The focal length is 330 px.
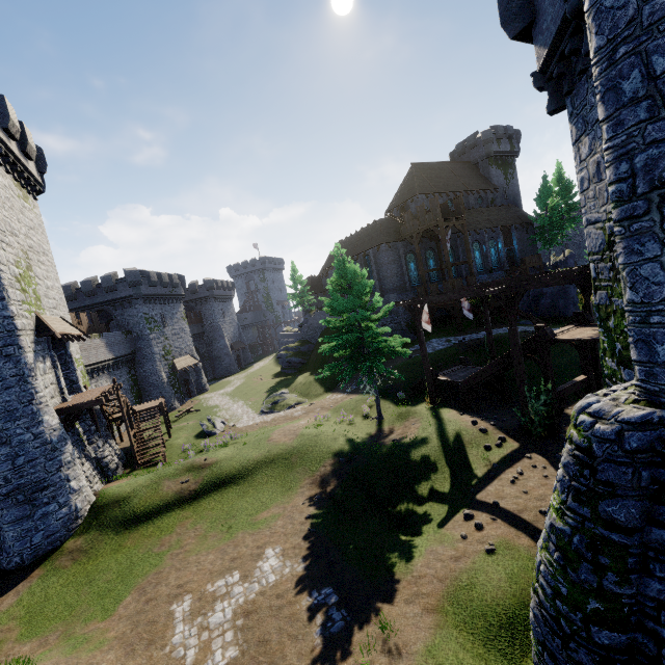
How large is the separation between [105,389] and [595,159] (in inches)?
981

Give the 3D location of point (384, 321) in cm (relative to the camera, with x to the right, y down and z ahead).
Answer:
(558, -116, 3538)

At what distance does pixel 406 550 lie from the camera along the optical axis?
415 inches

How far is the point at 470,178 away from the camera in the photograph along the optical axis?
159 feet

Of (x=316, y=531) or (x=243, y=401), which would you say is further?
(x=243, y=401)

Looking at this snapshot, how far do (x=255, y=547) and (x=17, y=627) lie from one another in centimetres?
808

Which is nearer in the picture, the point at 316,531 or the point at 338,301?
the point at 316,531

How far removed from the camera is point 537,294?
44.9 meters

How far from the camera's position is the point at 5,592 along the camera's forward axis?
12641 millimetres

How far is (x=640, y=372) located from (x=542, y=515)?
739 cm

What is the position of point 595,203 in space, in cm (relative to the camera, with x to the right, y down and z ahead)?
(750, -368, 947)

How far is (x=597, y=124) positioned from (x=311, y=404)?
2578 centimetres

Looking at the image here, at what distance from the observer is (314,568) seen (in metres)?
10.8

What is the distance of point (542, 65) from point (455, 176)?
41.7m

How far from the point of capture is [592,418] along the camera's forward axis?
539 cm

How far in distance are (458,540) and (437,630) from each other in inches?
109

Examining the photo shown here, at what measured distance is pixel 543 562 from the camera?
611 centimetres

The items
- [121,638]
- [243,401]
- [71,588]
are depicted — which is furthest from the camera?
[243,401]

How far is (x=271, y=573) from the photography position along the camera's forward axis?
11.0m

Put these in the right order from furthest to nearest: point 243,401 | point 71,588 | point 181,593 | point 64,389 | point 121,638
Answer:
point 243,401, point 64,389, point 71,588, point 181,593, point 121,638

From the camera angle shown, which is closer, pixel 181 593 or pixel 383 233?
pixel 181 593

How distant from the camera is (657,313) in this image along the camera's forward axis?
4.69 m

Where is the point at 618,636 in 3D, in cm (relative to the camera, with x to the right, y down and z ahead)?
(434, 461, 504)
